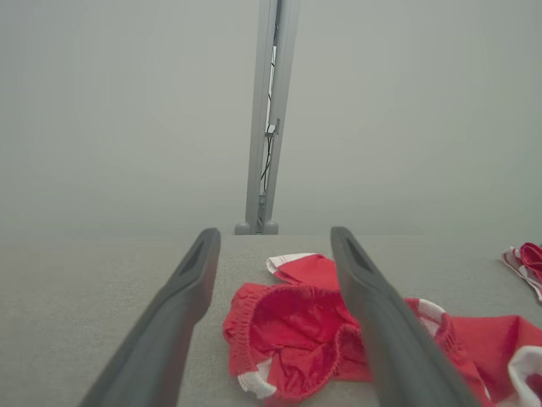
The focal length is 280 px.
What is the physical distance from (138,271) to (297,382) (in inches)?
8.75

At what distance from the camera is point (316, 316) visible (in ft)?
0.790

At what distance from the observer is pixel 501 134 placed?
71.4 centimetres

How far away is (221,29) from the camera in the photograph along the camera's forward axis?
20.91 inches

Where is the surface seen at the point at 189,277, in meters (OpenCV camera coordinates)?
(-0.023, 0.021, 0.081)

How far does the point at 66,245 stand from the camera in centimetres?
37.6

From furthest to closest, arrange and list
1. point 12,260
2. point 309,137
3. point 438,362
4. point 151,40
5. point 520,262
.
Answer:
point 309,137 > point 151,40 > point 520,262 > point 12,260 > point 438,362

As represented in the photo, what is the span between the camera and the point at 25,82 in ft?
1.703

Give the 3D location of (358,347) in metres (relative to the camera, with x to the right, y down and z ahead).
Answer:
(0.075, 0.124, 0.238)

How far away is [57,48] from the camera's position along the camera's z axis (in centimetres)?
50.4

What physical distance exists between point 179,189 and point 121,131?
0.172 m

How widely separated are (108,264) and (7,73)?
0.467m

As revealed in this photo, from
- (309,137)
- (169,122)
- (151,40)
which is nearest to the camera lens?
(151,40)

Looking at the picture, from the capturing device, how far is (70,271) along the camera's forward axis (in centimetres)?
32.5

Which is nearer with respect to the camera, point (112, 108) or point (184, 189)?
point (112, 108)

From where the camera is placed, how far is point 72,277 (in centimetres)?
31.5

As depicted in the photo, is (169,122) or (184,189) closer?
(169,122)

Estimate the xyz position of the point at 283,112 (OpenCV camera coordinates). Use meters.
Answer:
(0.029, -0.207, 0.633)

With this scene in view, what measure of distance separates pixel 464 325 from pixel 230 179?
537 mm

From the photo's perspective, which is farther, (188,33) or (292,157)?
(292,157)

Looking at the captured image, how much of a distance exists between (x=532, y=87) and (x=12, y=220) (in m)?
1.309

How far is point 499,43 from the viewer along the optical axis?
61.2 cm

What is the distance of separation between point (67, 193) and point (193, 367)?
584mm
